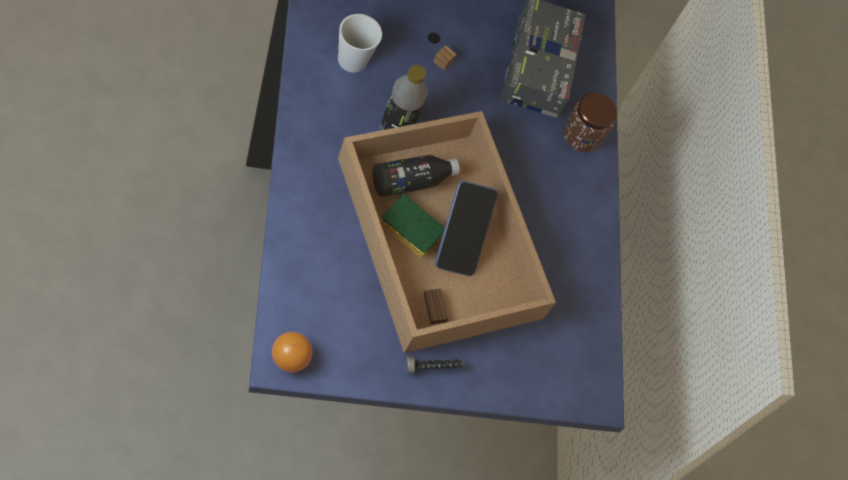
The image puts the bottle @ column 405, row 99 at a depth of 2.4 meters.
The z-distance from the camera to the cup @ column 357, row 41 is 2.5 meters.
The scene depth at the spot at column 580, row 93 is 2.6 meters.
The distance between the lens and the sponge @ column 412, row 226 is 2.4 meters.
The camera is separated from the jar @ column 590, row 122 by 2.5 meters.
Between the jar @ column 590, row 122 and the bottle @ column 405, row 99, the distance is 0.3 meters.
